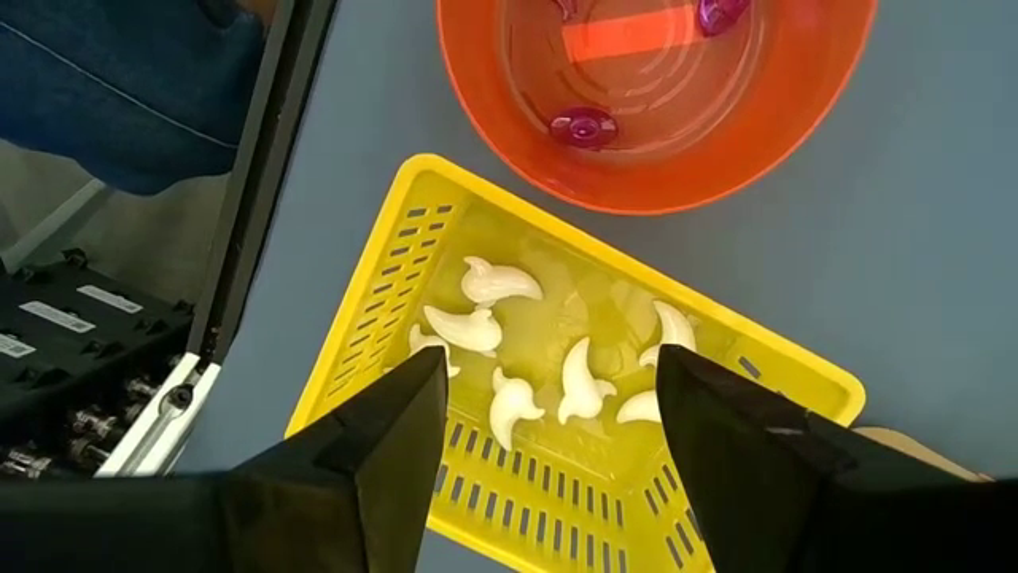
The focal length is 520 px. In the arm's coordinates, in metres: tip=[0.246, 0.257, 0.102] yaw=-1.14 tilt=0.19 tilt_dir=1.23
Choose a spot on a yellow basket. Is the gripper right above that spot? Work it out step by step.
Yellow basket: pixel (567, 503)
Going straight down, the gripper lands at: (569, 277)
Gap right in the image ≈ 0.003 m
Gap up in the image ≈ -0.090 m
Image right, in the arm's axes = (cos(yaw), sin(yaw)) = (cos(-1.14), sin(-1.14)) = (0.418, -0.909)
Image up, in the arm's axes = (-sin(yaw), cos(yaw)) = (0.909, 0.418)
Move = gap right · image right + gap up · image up = 0.003 · (0.418, -0.909) + (-0.090) · (0.909, 0.418) = (-0.081, -0.040) m
Goal = tip + move = (0.246, 0.257) + (-0.081, -0.040) = (0.165, 0.217) m
Length of the move = √((-0.081)² + (-0.040)²) = 0.090 m
Lined up (within 0.02 m)? 0.090 ≥ 0.02, so no
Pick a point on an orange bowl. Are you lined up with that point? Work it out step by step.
Orange bowl: pixel (719, 101)
Going straight down, the gripper lands at: (569, 277)
Gap right in the image ≈ 0.052 m
Gap up in the image ≈ 0.065 m
Image right, in the arm's axes = (cos(yaw), sin(yaw)) = (cos(-1.14), sin(-1.14)) = (0.418, -0.909)
Image up, in the arm's axes = (-sin(yaw), cos(yaw)) = (0.909, 0.418)
Move = gap right · image right + gap up · image up = 0.052 · (0.418, -0.909) + 0.065 · (0.909, 0.418) = (0.081, -0.020) m
Goal = tip + move = (0.246, 0.257) + (0.081, -0.020) = (0.327, 0.237) m
Length of the move = √(0.081² + (-0.020)²) = 0.083 m
Lined up (within 0.02 m)? 0.083 ≥ 0.02, so no
